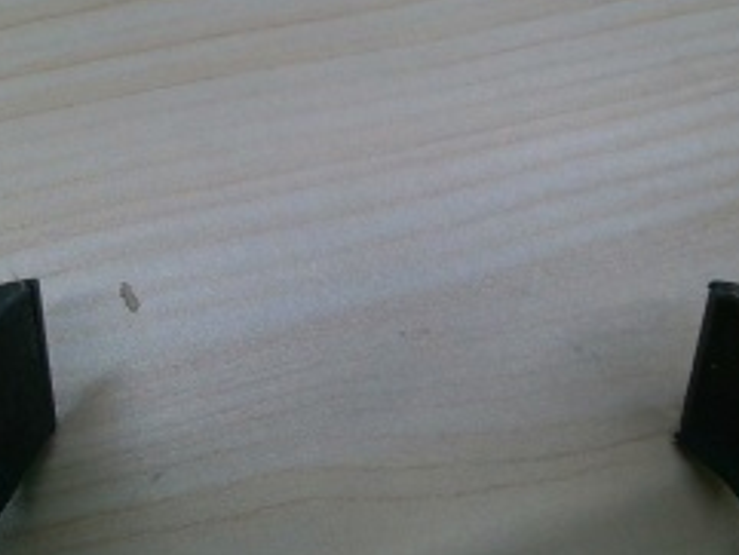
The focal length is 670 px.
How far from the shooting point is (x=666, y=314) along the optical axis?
111 mm

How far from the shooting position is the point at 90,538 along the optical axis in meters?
0.090

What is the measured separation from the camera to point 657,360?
0.353ft

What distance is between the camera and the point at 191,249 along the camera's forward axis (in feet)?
0.361

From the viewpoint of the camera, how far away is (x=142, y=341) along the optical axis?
0.337 ft

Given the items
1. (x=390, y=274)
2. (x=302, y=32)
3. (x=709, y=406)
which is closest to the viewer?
(x=709, y=406)

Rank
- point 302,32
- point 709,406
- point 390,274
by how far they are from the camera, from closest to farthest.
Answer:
1. point 709,406
2. point 390,274
3. point 302,32

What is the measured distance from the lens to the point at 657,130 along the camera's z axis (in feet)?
0.417

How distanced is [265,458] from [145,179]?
54 millimetres

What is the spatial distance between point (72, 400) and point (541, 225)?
81mm

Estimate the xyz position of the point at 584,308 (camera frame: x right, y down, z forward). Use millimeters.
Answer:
(34, 5, 110)

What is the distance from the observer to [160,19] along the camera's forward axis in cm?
13.3

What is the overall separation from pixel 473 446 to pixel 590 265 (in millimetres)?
37

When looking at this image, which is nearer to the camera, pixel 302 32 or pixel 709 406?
pixel 709 406

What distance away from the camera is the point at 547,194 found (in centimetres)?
11.9

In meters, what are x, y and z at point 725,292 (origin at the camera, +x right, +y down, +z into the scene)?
(0.042, 0.002, 0.083)

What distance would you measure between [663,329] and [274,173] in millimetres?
69

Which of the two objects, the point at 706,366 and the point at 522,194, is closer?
the point at 706,366

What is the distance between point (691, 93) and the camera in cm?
13.2

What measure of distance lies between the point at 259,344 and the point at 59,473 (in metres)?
0.035

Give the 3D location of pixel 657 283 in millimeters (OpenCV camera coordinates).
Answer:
(47, 1, 113)

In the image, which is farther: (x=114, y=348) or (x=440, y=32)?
(x=440, y=32)

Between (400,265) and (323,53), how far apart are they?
48 mm
